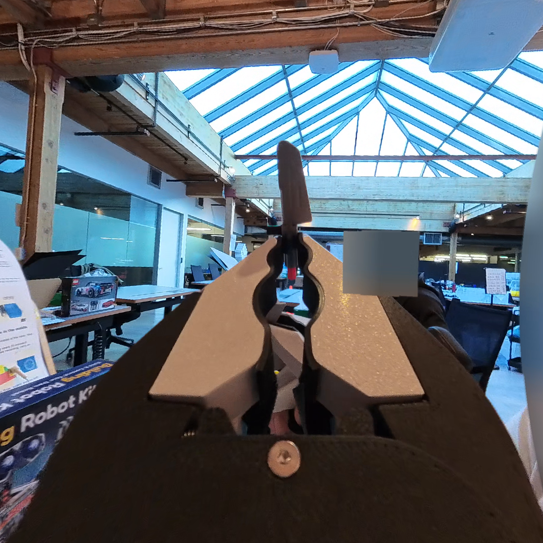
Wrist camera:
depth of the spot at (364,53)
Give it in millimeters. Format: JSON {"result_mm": 2197}
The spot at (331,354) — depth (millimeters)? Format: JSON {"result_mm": 73}
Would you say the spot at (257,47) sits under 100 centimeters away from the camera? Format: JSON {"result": false}
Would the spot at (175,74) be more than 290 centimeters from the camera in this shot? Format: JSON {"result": true}
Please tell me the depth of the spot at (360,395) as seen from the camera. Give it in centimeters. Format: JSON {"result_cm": 6.4}
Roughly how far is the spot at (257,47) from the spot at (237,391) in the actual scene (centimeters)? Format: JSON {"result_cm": 289.8}
